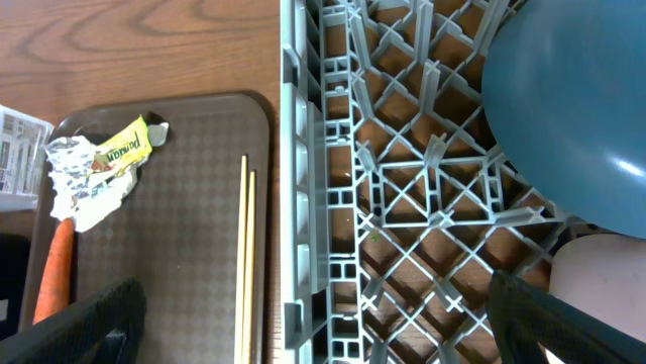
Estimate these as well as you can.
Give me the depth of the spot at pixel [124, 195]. 376mm.
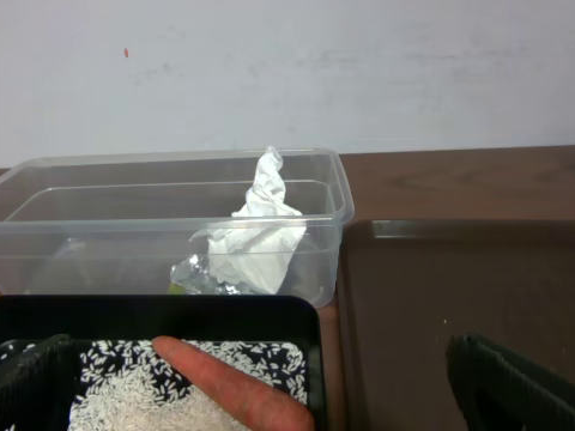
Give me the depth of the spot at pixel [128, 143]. 605mm.
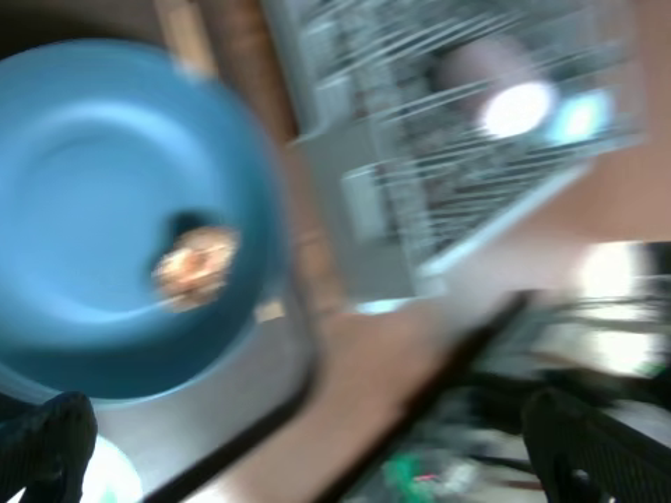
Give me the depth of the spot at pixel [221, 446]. 339mm.
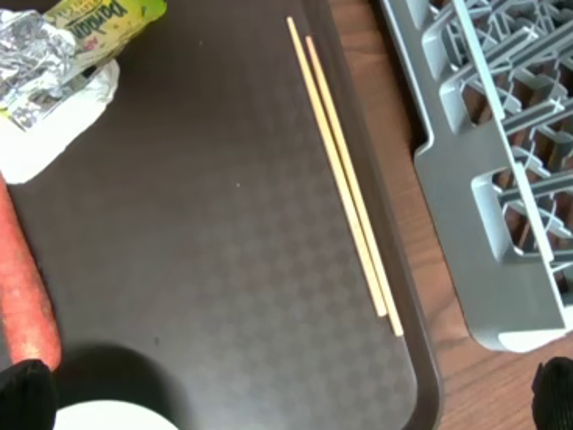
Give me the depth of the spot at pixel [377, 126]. 405mm.
